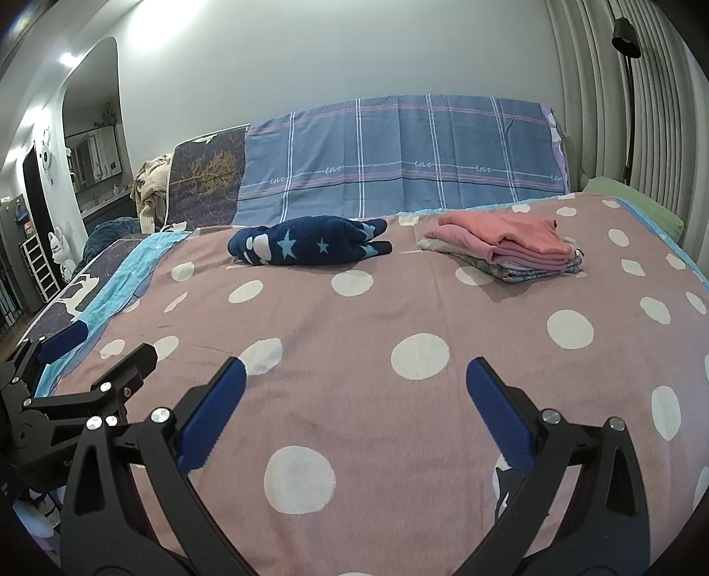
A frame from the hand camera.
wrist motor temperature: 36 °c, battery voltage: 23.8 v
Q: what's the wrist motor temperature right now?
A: 36 °c
Q: Give the depth of the point at (265, 137) relative to the camera.
A: The estimated depth of the point at (265, 137) from the camera is 1070 millimetres.
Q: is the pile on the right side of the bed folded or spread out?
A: folded and stacked
Q: Of the point at (235, 146) and the mauve polka-dot bedspread seen at (355, 319), which sits deeper in the scene?
A: Of the two, the point at (235, 146) and the mauve polka-dot bedspread seen at (355, 319), the farther is the point at (235, 146).
Q: So how far away from us is the point at (266, 465) in this picture?
A: Along the camera's viewing axis, the point at (266, 465) is 197 millimetres out.
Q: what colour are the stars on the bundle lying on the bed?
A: light blue
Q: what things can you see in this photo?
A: a bed with a polka-dot cover, some clothes, a blue checked cloth, a mirror, a lamp, curtains and robot grippers.
